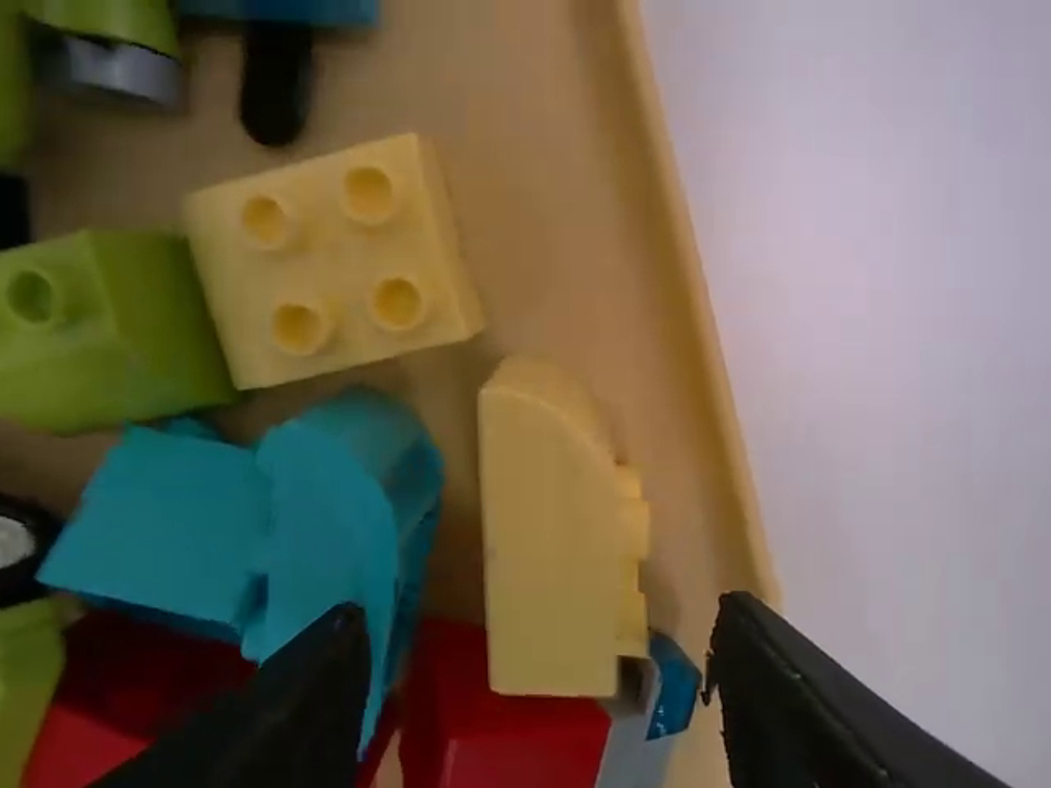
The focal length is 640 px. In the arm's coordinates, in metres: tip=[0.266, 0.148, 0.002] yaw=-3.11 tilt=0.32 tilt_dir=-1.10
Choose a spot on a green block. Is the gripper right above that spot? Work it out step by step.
Green block: pixel (107, 332)
Spot straight below the gripper: (544, 626)
Offset right in the image ≈ -0.064 m
Offset up in the image ≈ 0.044 m
Image right, in the arm's axes = (cos(yaw), sin(yaw)) = (cos(-3.11), sin(-3.11)) = (-1.000, -0.032)
Image up, in the arm's axes = (-sin(yaw), cos(yaw)) = (0.032, -1.000)
Move = offset right * image right + offset up * image up = -0.064 * (-1.000, -0.032) + 0.044 * (0.032, -1.000) = (0.065, -0.042) m
Goal = tip + move = (0.266, 0.148) + (0.065, -0.042) = (0.331, 0.106) m
Length of the move = sqrt(0.065^2 + (-0.042)^2) = 0.077 m
Lined up (within 0.02 m)? 0.077 >= 0.02, so no
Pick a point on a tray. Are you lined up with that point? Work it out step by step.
Tray: pixel (534, 97)
Spot straight below the gripper: (544, 626)
Offset right in the image ≈ -0.004 m
Offset up in the image ≈ 0.082 m
Image right, in the arm's axes = (cos(yaw), sin(yaw)) = (cos(-3.11), sin(-3.11)) = (-1.000, -0.032)
Image up, in the arm's axes = (-sin(yaw), cos(yaw)) = (0.032, -1.000)
Move = offset right * image right + offset up * image up = -0.004 * (-1.000, -0.032) + 0.082 * (0.032, -1.000) = (0.007, -0.082) m
Goal = tip + move = (0.266, 0.148) + (0.007, -0.082) = (0.273, 0.066) m
Length of the move = sqrt(0.007^2 + (-0.082)^2) = 0.082 m
Lined up (within 0.02 m)? 0.082 >= 0.02, so no
